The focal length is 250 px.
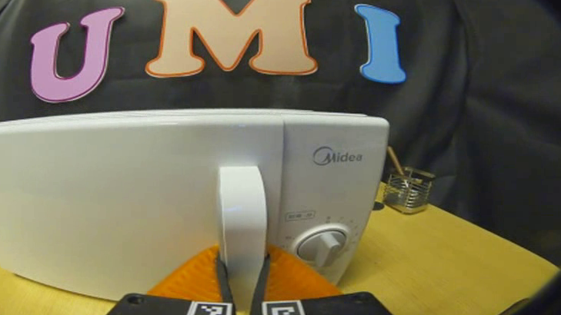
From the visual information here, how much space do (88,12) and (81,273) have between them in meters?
0.61

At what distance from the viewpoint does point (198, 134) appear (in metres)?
0.11

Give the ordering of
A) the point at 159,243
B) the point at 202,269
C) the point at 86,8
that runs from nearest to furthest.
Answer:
the point at 202,269
the point at 159,243
the point at 86,8

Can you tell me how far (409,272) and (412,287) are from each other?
0.04 metres

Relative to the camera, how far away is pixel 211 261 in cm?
11.3

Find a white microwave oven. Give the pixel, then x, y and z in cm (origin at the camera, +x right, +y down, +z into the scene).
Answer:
[338, 180], at (3.4, 1.5, 14.0)

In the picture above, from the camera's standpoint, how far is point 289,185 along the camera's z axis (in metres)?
0.13

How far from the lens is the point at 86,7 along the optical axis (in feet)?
1.10

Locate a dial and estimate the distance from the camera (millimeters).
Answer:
[323, 246], 146 millimeters

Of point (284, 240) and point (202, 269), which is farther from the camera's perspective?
point (284, 240)

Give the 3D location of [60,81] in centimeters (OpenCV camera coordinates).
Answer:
(-50.1, -20.4, 37.1)

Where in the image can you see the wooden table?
[445,273]

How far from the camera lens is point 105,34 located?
0.37 metres

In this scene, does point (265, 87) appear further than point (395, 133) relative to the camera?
No

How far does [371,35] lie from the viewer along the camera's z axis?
0.52 meters

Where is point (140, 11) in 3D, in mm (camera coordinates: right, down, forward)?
(-290, -366, 381)

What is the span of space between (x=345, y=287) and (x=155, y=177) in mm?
258

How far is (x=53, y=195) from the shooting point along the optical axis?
101mm

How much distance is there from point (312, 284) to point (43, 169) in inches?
6.48

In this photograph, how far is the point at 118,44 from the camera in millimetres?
391
